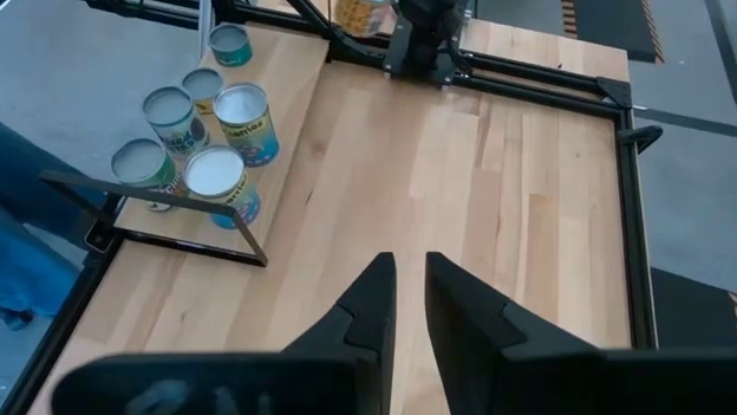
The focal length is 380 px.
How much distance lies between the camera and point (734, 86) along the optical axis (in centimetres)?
195.6

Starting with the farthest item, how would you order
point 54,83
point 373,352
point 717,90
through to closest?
point 717,90
point 54,83
point 373,352

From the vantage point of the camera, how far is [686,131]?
1803 mm

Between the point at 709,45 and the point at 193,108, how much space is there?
275.8 cm

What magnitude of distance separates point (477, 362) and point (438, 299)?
0.078 feet

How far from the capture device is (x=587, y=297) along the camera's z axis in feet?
1.762

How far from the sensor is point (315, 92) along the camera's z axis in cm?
67.6

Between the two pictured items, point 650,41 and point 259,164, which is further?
point 650,41

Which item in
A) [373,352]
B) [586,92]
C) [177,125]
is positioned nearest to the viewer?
[373,352]

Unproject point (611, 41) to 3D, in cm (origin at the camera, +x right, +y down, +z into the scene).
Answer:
(133.0, -90.6, 206.3)

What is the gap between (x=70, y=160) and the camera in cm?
152.7

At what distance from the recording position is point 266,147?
52.6cm

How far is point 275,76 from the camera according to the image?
630 millimetres

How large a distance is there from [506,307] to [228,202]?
416mm

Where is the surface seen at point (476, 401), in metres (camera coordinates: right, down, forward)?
(0.020, 0.035, 0.069)

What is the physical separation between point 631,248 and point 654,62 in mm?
2019

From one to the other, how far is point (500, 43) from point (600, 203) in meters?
0.368

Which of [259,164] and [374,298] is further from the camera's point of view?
[259,164]

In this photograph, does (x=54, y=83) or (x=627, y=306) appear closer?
(x=627, y=306)

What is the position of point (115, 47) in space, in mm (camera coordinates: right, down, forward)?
(-1223, -770, 1828)

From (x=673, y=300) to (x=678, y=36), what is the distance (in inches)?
63.15

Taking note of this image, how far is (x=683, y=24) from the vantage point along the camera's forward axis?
2161mm

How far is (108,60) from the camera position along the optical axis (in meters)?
1.785
